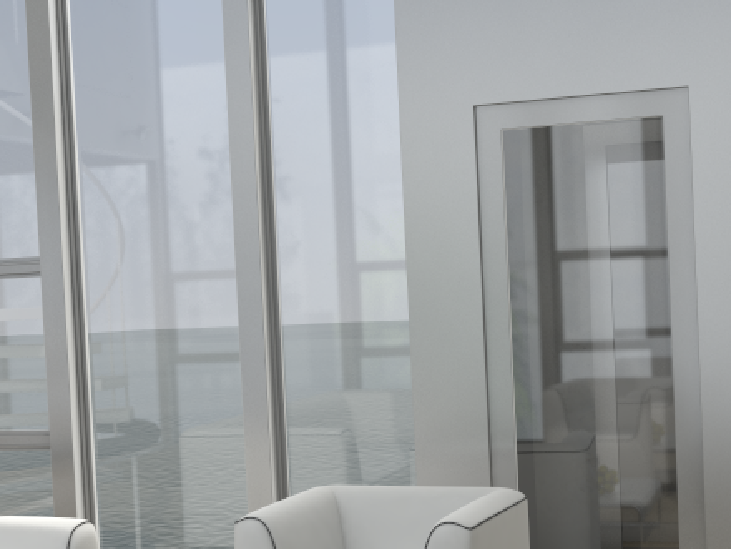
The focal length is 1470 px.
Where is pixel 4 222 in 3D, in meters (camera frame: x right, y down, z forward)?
(-1.61, -0.23, 6.51)

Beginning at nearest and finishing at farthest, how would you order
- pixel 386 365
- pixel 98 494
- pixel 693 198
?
pixel 693 198 < pixel 386 365 < pixel 98 494

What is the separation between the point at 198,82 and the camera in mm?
6220

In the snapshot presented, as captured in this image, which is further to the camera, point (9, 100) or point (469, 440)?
point (9, 100)

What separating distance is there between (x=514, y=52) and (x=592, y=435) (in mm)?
1489

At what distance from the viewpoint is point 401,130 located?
5.85m

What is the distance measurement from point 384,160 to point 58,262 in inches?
58.5

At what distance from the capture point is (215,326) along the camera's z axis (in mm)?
6209

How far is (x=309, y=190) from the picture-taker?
19.9 ft

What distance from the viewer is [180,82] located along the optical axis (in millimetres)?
6247

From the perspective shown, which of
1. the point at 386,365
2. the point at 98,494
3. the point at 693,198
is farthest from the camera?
the point at 98,494

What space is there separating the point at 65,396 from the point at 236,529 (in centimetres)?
178

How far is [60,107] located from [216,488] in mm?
1777

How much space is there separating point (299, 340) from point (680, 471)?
1.61 meters

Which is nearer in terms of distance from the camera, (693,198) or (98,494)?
(693,198)

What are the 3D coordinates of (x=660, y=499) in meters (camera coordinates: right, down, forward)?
(1.11, 0.85, 5.59)

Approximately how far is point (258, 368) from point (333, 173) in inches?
33.6

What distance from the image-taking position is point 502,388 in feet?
18.9

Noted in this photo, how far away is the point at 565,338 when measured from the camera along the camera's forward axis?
5694mm

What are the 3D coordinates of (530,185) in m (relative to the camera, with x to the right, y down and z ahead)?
(0.63, -0.34, 5.73)

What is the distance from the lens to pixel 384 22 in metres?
5.98

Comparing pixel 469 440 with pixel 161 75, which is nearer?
pixel 469 440

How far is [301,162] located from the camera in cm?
609
